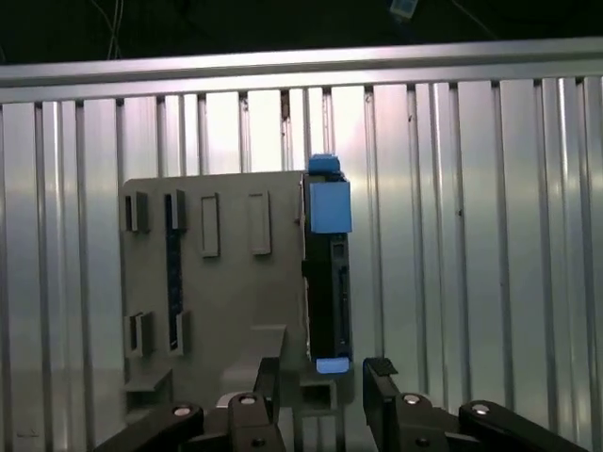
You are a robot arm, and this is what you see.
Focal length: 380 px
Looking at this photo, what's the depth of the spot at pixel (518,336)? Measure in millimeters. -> 347
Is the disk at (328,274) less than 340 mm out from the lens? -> Yes.
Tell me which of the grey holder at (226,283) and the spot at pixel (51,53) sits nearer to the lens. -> grey holder at (226,283)
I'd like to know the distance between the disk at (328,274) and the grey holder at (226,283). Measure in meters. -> 0.171
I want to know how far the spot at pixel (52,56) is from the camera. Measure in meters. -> 1.229
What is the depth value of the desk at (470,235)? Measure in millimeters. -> 350
